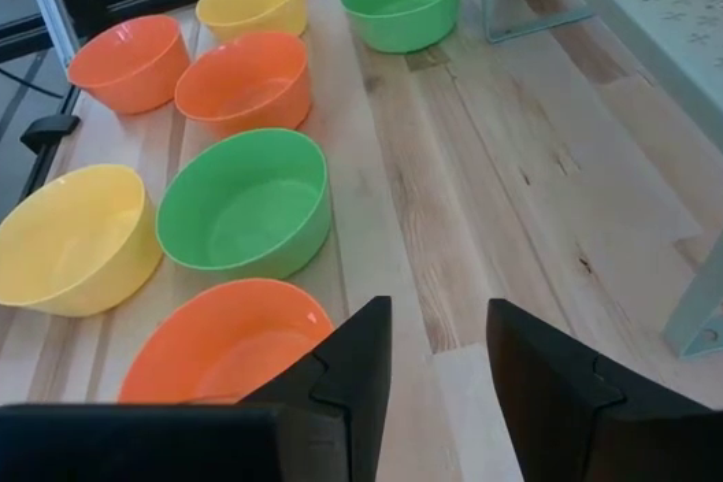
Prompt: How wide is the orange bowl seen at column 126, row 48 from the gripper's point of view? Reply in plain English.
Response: I'd say 4.4 inches.

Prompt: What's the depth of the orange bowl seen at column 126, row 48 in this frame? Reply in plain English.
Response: Around 19.1 inches.

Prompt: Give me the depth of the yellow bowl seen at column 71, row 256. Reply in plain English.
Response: Close to 13.8 inches.

